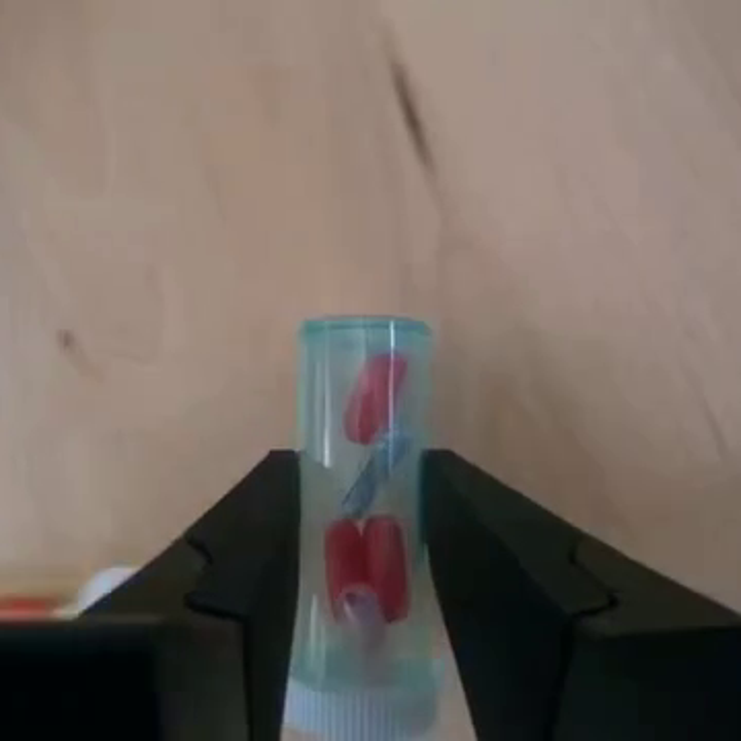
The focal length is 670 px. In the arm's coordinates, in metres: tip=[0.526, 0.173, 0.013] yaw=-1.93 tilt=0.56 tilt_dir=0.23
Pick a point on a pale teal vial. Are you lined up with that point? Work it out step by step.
Pale teal vial: pixel (365, 441)
Spot straight below the gripper: (370, 482)
Offset right in the picture ≈ 0.001 m
Offset up in the picture ≈ 0.007 m
Picture right, in the arm's axes = (cos(yaw), sin(yaw)) = (cos(-1.93), sin(-1.93)) = (-0.352, -0.936)
Picture up, in the arm's axes = (-sin(yaw), cos(yaw)) = (0.936, -0.352)
Move = offset right * picture right + offset up * picture up = 0.001 * (-0.352, -0.936) + 0.007 * (0.936, -0.352) = (0.006, -0.003) m
Goal = tip + move = (0.526, 0.173) + (0.006, -0.003) = (0.532, 0.170) m
Distance to move = sqrt(0.006^2 + (-0.003)^2) = 0.007 m
Lined up (within 0.02 m)? 0.007 < 0.02, so yes
